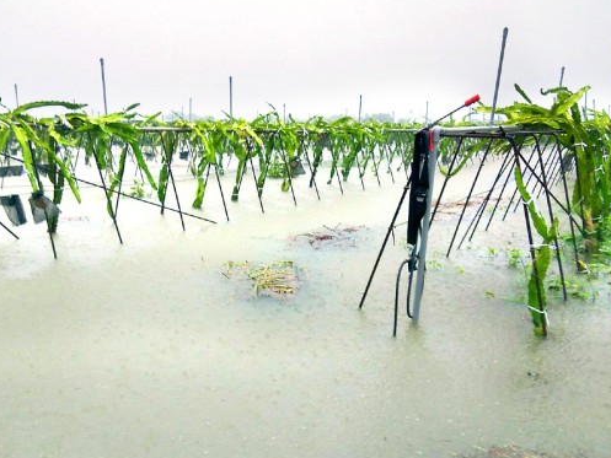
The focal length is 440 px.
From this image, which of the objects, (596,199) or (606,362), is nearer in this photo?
(606,362)

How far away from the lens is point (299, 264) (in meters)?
5.13

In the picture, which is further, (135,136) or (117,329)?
(135,136)

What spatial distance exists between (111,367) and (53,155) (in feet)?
8.75

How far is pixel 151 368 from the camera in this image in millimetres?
2907

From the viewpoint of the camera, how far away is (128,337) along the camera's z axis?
3337 millimetres

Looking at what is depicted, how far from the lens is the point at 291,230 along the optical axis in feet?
22.0

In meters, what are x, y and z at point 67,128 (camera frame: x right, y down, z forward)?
(-2.57, -1.09, 4.61)

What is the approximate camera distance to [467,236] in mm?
6600

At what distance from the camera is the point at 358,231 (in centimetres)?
679

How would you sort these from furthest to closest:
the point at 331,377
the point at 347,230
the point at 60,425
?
the point at 347,230 → the point at 331,377 → the point at 60,425

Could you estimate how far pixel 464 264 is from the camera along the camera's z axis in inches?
208

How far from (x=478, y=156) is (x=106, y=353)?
76.4 ft

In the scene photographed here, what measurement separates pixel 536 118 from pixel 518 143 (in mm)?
831

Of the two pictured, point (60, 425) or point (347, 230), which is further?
point (347, 230)

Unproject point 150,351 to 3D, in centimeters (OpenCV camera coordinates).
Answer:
(-114, 91, 314)

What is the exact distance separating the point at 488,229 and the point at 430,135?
14.1 ft

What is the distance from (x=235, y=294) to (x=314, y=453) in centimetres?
219

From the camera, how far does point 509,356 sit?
10.6 ft

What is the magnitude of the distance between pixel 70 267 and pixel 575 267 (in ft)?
18.7

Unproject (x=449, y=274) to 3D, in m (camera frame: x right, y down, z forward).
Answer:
(1.60, 0.51, 4.94)

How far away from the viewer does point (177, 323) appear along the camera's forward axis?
3.60 m

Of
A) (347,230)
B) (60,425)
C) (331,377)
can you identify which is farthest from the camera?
(347,230)
